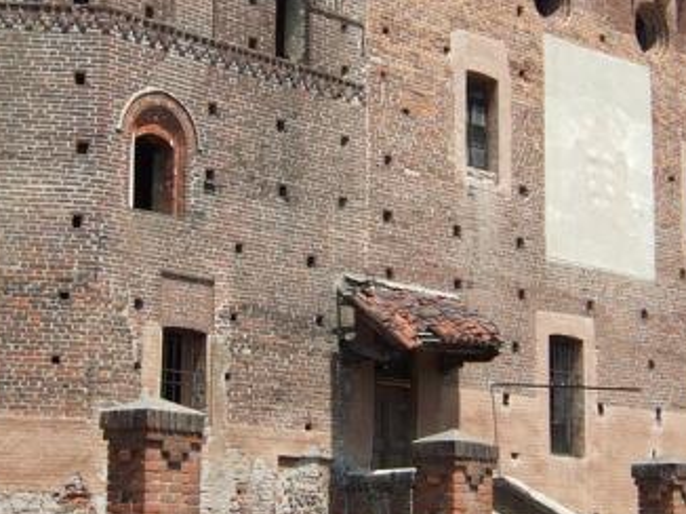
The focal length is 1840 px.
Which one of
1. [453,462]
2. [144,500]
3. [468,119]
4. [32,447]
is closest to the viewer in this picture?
[144,500]

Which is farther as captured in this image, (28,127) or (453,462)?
(28,127)

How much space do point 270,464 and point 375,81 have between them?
5536mm

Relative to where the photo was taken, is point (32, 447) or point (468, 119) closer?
point (32, 447)

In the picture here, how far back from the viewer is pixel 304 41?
23741 millimetres

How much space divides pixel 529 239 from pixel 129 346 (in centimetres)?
774

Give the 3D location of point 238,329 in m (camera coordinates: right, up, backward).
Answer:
(-1.26, -0.87, -22.22)

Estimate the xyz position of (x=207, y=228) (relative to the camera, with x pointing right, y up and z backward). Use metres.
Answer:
(-1.63, 0.34, -22.08)

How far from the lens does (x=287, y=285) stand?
22923 mm

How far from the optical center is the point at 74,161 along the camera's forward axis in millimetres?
20845

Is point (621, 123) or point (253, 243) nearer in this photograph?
point (253, 243)

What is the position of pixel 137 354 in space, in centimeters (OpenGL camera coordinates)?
(-234, -111, -2095)

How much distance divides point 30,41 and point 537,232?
28.9 ft

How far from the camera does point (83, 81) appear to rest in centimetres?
2106

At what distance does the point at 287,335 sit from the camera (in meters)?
22.8

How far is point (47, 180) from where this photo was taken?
817 inches

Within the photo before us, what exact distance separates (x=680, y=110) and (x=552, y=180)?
12.5 ft

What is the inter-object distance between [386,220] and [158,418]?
1151 cm

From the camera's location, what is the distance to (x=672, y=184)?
96.2 feet

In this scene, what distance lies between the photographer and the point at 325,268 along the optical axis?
77.0ft

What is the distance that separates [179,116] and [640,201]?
9.40 m

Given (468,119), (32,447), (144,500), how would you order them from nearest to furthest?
(144,500)
(32,447)
(468,119)

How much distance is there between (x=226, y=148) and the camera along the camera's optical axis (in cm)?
2249
